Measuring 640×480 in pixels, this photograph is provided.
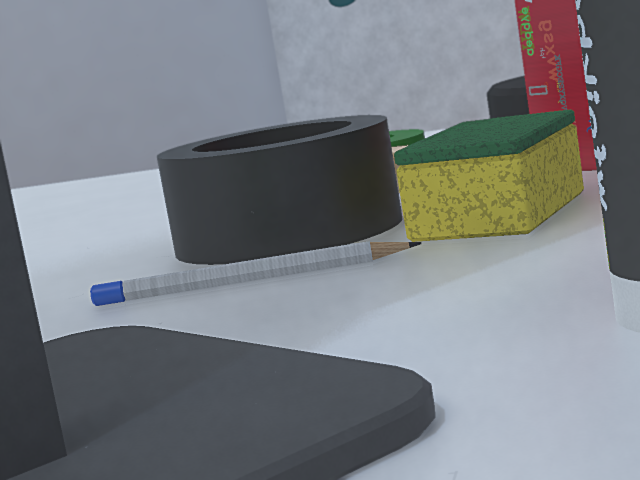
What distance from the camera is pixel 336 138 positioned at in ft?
1.780

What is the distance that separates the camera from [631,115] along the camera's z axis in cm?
33.3

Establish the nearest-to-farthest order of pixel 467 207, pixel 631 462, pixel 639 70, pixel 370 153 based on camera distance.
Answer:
pixel 631 462
pixel 639 70
pixel 467 207
pixel 370 153

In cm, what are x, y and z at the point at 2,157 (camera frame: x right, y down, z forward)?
(-7.1, -1.8, 28.1)

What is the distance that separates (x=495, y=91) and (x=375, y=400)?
527mm

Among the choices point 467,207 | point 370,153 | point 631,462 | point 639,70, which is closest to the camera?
point 631,462

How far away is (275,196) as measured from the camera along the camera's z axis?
21.19 inches

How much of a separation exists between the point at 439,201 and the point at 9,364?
268 millimetres

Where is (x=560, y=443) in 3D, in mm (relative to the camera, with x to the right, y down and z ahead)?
(53, 45, 278)

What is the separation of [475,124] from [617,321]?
22.6 cm

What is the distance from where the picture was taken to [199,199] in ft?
1.805

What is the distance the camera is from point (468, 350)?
14.17 inches

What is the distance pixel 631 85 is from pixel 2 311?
0.171 meters

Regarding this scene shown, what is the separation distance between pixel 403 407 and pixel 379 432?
0.010 m

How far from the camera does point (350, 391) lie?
307 mm

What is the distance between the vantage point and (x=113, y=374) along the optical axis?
360 mm

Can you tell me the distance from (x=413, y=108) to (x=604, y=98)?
4.172m

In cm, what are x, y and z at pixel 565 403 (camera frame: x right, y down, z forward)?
(5.9, 3.9, 30.3)

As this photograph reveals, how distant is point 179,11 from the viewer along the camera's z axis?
164.81 inches

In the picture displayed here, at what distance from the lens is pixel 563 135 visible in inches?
21.75

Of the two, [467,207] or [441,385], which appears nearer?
[441,385]

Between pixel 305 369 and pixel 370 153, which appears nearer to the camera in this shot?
pixel 305 369

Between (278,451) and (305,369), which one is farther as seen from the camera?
(305,369)
